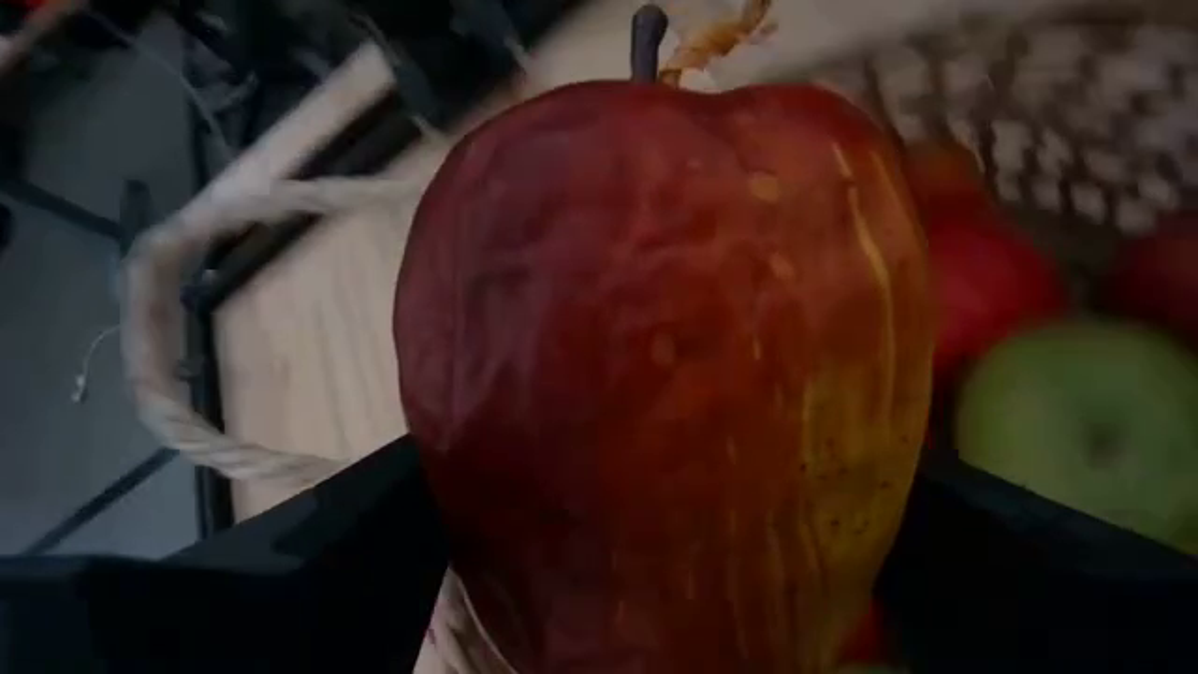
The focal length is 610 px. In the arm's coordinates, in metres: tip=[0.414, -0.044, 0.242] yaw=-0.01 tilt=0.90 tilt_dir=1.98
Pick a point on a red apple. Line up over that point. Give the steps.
Red apple: at (665, 377)
Spot straight below the gripper: (659, 449)
Gap right in the picture: about 0.019 m
Gap up in the picture: about -0.006 m (as if seen from straight overhead; perspective puts the point's pixel above the landing spot)
Picture right, in the arm's axes = (cos(yaw), sin(yaw)) = (cos(-0.01), sin(-0.01)) = (1.000, -0.010)
Picture up, in the arm's axes = (-sin(yaw), cos(yaw)) = (0.010, 1.000)
Move = gap right * picture right + gap up * picture up = 0.019 * (1.000, -0.010) + (-0.006) * (0.010, 1.000) = (0.019, -0.006) m
Target = tip + move = (0.414, -0.044) + (0.019, -0.006) = (0.433, -0.050) m
Length of the move = sqrt(0.019^2 + (-0.006)^2) = 0.01992 m
Lined up to begin with (within 0.02 m)? 0.01992 < 0.02, so yes
